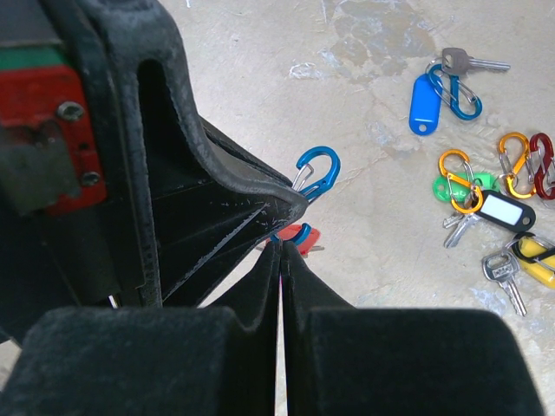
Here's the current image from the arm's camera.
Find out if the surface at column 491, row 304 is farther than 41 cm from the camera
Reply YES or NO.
NO
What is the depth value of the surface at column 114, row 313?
about 3.4 cm
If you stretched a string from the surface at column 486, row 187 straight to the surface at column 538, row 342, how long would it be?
about 12.7 cm
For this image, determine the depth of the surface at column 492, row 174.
about 26.2 cm
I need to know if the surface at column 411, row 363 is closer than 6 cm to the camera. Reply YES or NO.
YES
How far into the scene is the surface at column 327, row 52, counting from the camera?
about 27.3 cm
